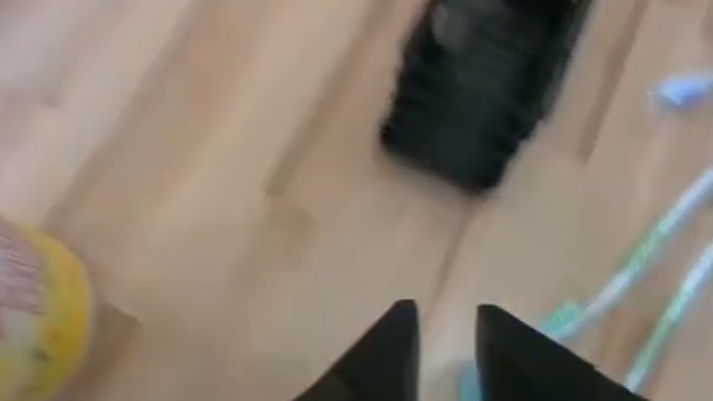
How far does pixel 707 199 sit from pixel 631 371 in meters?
0.15

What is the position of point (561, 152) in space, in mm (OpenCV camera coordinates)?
(151, -35, 376)

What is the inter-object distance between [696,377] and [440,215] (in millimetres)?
202

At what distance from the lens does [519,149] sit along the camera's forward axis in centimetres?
37.4

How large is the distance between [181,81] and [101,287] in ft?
0.48

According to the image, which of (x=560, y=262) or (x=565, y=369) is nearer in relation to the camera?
(x=565, y=369)

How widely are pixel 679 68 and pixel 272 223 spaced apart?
1.148ft

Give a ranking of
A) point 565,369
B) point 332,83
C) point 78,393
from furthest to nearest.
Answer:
point 332,83 > point 78,393 > point 565,369

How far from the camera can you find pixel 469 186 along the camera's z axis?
1.149ft

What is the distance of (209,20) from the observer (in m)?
0.39

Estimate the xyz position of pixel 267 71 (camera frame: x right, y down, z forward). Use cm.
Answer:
(-6.2, -9.1, 38.5)

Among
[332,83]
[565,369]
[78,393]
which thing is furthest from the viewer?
[332,83]

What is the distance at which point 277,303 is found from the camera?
329mm

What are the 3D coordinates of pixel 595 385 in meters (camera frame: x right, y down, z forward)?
(0.032, 0.025, 0.066)

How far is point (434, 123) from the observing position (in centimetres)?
35.4

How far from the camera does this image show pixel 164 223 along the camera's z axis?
1.125ft

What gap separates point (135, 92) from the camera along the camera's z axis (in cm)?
37.1

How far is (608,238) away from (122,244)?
0.32m

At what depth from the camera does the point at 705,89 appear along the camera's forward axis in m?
0.41

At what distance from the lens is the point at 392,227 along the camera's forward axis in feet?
1.14

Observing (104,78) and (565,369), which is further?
(104,78)

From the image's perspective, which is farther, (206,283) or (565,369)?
(206,283)

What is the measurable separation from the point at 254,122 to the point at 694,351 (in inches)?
13.30
